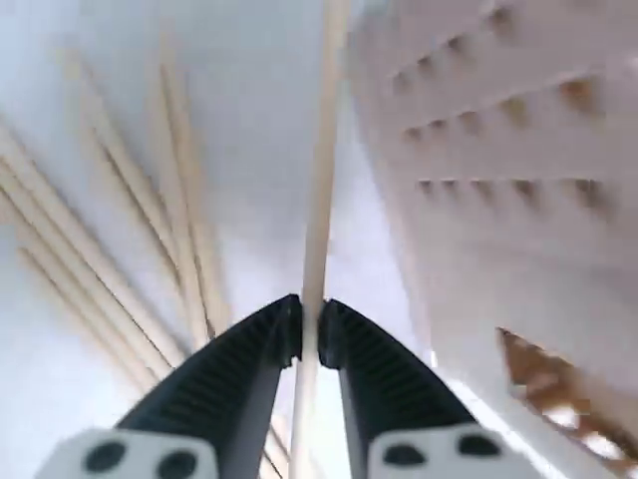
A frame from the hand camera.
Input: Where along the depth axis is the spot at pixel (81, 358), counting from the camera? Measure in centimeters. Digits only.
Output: 16.7
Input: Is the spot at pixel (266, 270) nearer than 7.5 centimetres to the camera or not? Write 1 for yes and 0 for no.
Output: 0
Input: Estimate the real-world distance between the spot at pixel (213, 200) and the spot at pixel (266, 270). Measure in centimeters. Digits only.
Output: 3.3
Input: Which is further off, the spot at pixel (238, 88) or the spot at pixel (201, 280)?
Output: spot at pixel (201, 280)
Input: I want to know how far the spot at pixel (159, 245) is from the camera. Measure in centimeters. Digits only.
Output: 15.7
